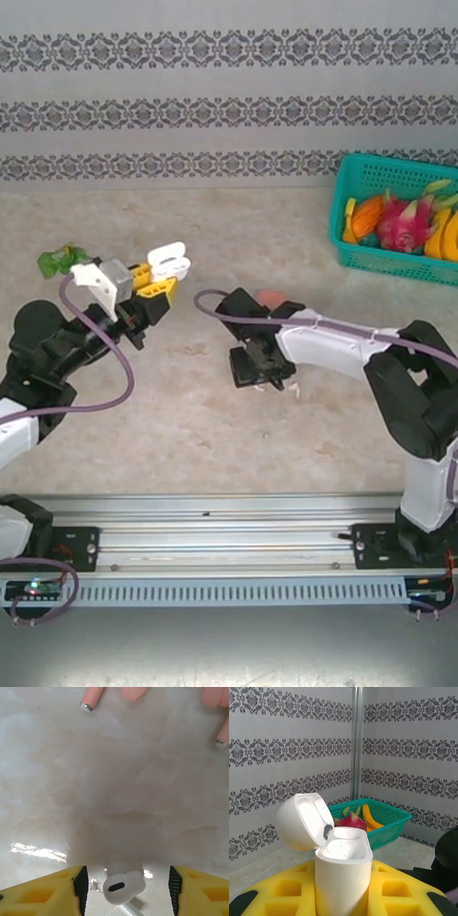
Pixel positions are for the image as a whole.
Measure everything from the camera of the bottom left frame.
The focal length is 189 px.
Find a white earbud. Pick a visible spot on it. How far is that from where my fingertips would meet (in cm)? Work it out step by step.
Where the fingertips would meet: at (129, 875), depth ~ 9.3 cm
White earbud: at (123, 884), depth ~ 9.4 cm
Ahead = object depth - fingertip depth = 9.4 - 9.3 = 0.1 cm
Right of the fingertips ~ -0.3 cm
Down from the fingertips ~ 0.5 cm
Total distance = sqrt(ahead**2 + right**2 + down**2) = sqrt(0.1**2 + (-0.3)**2 + 0.5**2) = 0.6 cm
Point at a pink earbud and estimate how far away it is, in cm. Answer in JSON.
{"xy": [93, 697], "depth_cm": 8.4}
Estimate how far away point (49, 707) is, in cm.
8.9
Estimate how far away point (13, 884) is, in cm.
10.8
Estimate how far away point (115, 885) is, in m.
0.094
